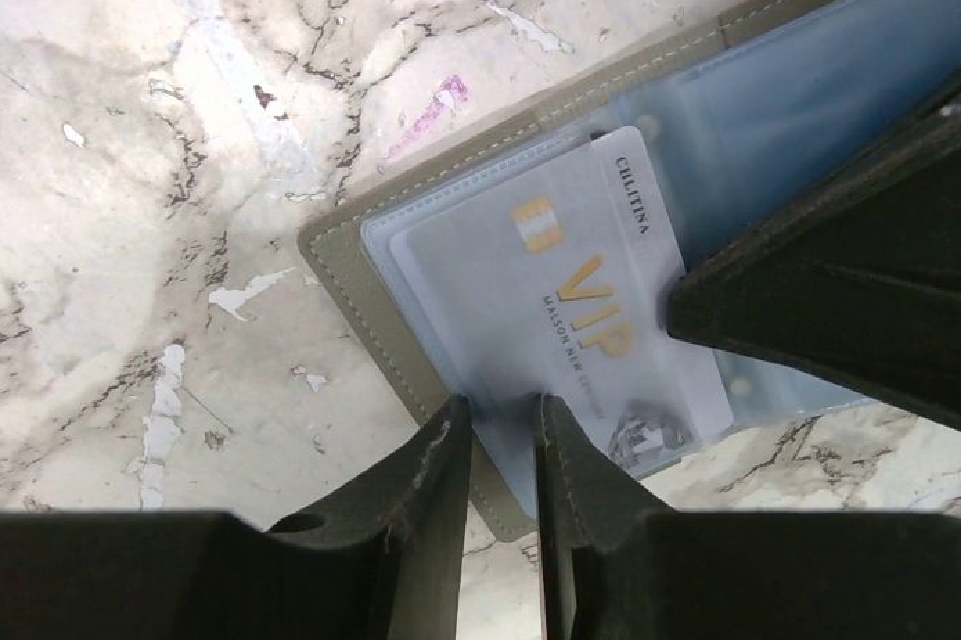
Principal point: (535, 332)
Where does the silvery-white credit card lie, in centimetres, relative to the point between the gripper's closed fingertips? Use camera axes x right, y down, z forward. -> (0.9, -3.4, -1.3)
